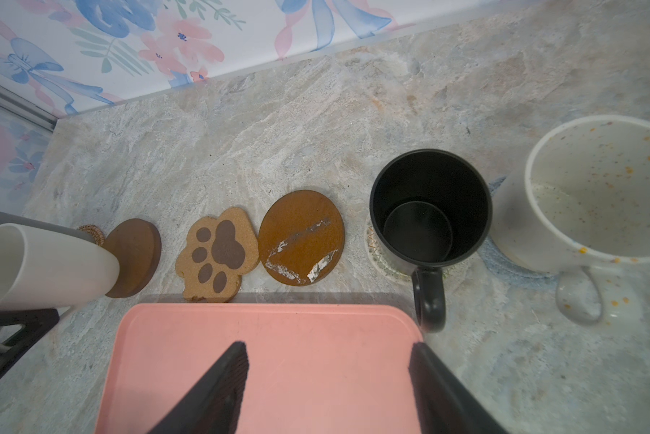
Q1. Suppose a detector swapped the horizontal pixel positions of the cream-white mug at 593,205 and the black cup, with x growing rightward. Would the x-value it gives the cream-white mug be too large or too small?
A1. too small

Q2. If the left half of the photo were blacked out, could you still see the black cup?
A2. yes

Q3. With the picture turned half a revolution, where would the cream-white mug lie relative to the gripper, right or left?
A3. left

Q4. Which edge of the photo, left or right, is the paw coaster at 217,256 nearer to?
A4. left

